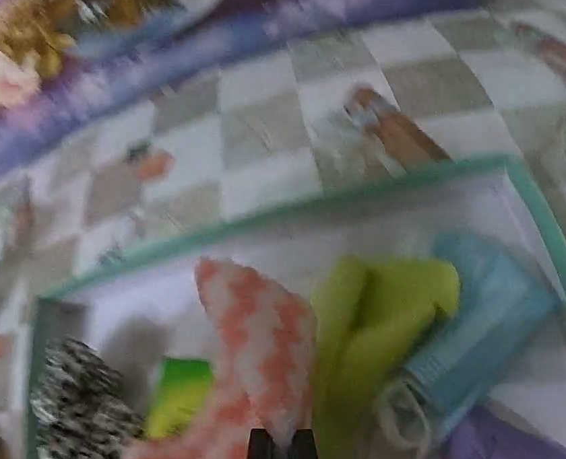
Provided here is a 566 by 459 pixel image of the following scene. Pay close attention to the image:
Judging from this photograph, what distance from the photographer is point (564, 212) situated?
0.188m

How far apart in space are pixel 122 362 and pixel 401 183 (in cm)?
18.2

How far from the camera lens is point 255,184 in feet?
0.852

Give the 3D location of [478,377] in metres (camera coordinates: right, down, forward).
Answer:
(0.076, 0.053, 0.139)

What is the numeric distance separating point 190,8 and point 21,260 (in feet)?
0.860

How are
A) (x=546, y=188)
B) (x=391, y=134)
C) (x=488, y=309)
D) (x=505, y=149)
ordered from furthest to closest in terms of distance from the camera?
(x=391, y=134)
(x=505, y=149)
(x=546, y=188)
(x=488, y=309)

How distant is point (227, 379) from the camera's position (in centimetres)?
14.0

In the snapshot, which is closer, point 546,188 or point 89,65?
point 546,188

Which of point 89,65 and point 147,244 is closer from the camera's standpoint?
point 147,244

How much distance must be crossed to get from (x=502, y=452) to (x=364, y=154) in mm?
179

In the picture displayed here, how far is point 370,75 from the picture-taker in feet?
0.937

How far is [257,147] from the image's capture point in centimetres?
27.8

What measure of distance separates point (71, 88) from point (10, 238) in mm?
157

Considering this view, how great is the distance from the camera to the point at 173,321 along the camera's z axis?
0.222 m

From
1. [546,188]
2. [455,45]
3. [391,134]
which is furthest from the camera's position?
[455,45]

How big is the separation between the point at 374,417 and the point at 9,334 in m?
0.285

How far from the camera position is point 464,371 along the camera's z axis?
0.139 metres

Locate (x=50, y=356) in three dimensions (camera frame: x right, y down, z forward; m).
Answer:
(-0.130, 0.064, 0.196)

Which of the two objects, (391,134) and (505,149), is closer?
(505,149)

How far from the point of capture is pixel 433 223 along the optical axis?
0.672ft

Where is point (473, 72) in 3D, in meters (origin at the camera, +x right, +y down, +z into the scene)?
(0.133, -0.120, 0.261)

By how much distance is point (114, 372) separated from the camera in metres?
0.200
